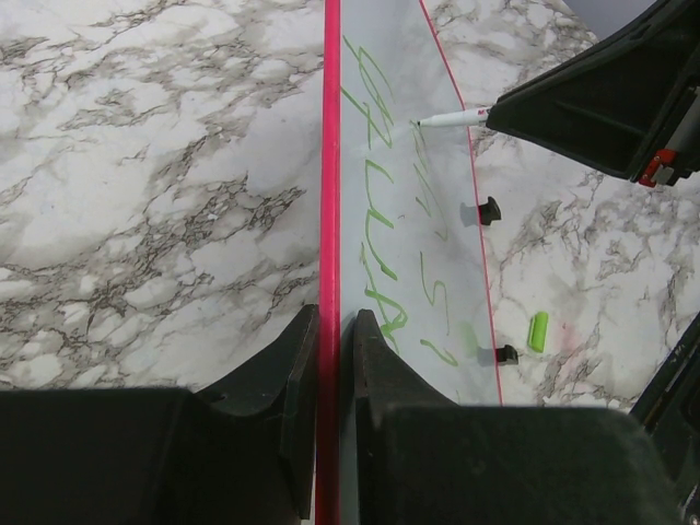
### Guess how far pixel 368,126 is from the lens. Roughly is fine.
It's 188 mm away.

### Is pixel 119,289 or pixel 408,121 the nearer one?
That would be pixel 408,121.

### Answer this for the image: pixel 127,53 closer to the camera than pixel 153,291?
No.

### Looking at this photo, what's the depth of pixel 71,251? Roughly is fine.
338 mm, roughly.

